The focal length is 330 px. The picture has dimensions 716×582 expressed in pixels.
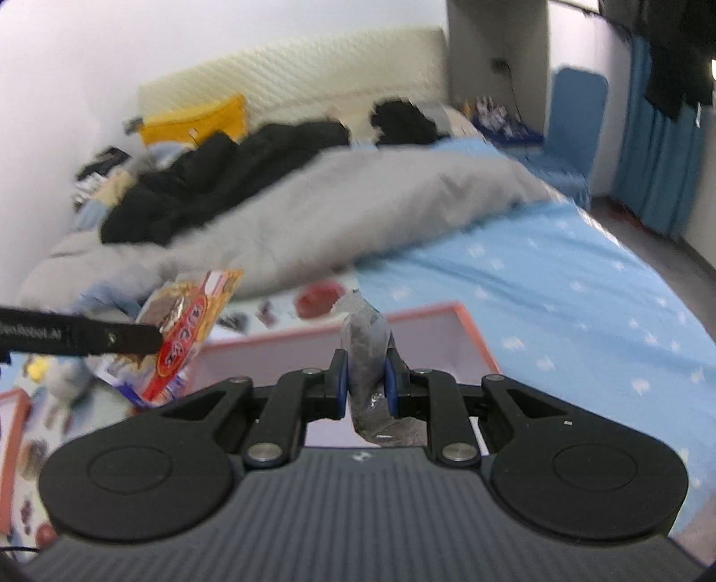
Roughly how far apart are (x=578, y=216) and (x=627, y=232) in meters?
1.39

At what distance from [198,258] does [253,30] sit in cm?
160.4

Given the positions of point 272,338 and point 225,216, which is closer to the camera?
point 272,338

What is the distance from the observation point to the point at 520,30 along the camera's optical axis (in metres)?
1.32

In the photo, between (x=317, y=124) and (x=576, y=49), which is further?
(x=576, y=49)

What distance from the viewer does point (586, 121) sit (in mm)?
1186

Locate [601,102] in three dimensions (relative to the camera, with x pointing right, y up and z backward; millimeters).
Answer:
(1079, 791, -1053)

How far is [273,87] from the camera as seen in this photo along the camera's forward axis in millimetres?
1565

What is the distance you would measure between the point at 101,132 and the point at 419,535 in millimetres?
2505

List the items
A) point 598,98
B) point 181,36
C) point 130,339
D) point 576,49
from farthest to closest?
point 181,36 → point 576,49 → point 598,98 → point 130,339

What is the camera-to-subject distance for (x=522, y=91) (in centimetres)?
156.0

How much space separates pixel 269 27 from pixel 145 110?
34.61 inches

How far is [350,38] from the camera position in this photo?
4.836 feet

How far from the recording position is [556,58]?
122.6 cm

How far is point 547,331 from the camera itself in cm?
46.5

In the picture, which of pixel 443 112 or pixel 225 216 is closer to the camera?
pixel 225 216

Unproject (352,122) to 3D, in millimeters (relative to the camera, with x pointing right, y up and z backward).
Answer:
(-50, 754, -1495)

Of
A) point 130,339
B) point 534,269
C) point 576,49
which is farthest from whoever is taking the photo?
point 576,49

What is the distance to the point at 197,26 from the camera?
1.32 meters

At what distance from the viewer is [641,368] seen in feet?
1.21

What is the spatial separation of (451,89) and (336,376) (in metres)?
2.04

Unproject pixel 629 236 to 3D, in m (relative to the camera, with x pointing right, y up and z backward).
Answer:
(1.649, 0.251, -1.551)

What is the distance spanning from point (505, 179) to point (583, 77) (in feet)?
3.54
